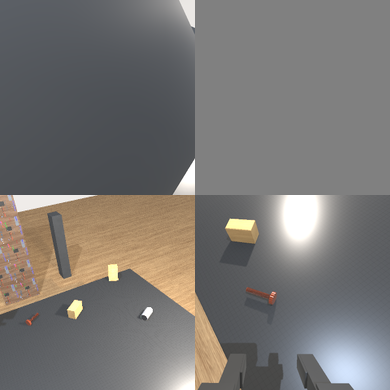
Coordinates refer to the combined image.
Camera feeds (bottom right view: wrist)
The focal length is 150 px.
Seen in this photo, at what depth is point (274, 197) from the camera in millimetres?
508

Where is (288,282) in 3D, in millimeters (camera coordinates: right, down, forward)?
(-13, -24, 379)

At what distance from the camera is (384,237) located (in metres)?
0.424

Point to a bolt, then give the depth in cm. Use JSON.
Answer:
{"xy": [270, 297], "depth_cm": 33.4}

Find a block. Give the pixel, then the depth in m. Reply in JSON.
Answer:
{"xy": [242, 231], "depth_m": 0.391}

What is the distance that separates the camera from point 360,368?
1.004ft

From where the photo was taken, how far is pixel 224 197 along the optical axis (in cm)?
52.4

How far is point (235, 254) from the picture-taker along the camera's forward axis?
0.418m

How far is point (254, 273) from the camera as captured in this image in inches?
15.38

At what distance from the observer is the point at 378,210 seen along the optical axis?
0.463 metres

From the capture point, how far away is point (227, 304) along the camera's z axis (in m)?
0.356

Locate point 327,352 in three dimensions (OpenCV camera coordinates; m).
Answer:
(0.063, 0.116, 0.315)

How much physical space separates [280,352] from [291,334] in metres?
0.044
